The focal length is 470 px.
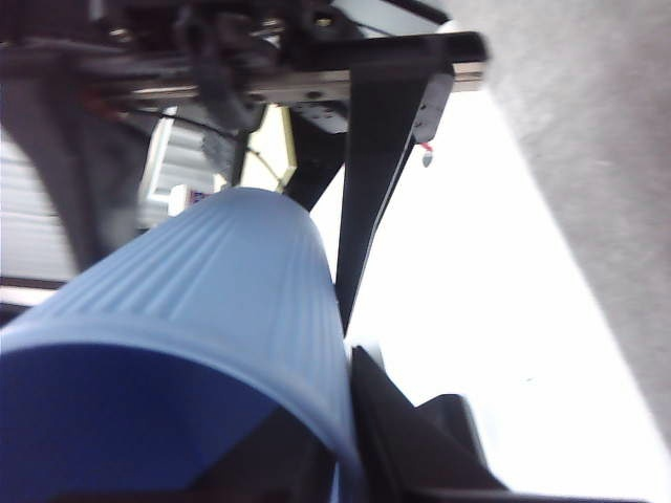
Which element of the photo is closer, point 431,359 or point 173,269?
point 173,269

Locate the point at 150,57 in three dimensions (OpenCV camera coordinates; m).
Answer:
(-0.056, -0.055, 0.136)

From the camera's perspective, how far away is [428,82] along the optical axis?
139mm

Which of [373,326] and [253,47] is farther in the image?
[373,326]

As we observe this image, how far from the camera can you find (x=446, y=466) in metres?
0.072

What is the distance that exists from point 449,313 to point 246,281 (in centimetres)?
29.1

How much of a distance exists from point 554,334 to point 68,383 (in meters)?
0.254

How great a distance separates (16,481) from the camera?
100 mm

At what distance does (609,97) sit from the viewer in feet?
0.882

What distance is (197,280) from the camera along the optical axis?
3.33 inches

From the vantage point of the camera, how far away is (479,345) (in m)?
0.331

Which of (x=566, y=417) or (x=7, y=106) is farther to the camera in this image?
(x=566, y=417)

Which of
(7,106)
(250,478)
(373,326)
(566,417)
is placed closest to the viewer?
(250,478)

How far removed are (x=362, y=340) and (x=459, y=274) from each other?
0.146 m

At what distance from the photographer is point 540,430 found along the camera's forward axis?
11.05 inches

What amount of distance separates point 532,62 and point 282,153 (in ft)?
1.652

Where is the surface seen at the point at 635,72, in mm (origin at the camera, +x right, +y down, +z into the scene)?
(157, -96, 257)

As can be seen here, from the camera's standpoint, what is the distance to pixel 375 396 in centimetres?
9.7

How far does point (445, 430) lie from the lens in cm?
32.0

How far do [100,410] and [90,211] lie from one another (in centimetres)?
5.8

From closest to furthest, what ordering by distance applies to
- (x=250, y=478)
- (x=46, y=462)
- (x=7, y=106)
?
(x=250, y=478), (x=46, y=462), (x=7, y=106)

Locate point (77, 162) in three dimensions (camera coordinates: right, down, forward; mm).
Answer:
(-76, -25, 136)

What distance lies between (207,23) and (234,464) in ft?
0.375
